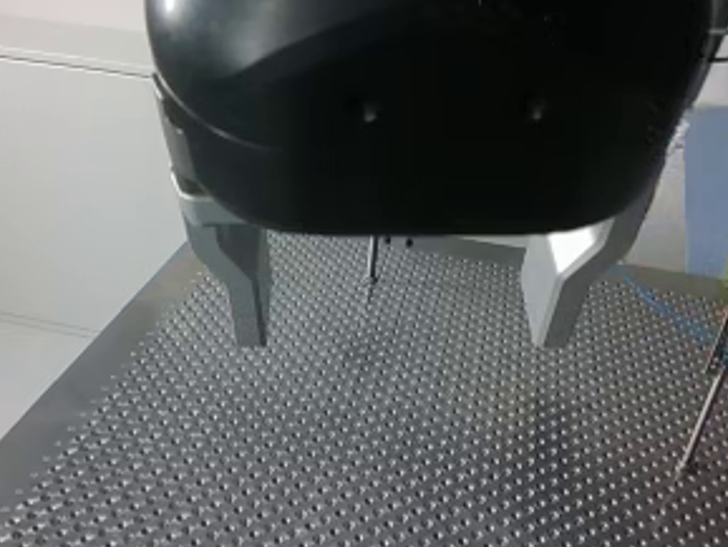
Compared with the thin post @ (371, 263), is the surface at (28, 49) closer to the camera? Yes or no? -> no
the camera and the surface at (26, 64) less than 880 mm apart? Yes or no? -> no
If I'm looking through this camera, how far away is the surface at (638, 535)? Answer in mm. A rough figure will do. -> 628
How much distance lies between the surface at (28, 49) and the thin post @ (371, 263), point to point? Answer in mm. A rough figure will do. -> 1068
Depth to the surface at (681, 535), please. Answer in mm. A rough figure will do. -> 632
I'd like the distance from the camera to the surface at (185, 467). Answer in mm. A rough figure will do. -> 652
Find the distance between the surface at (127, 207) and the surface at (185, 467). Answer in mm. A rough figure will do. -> 1178
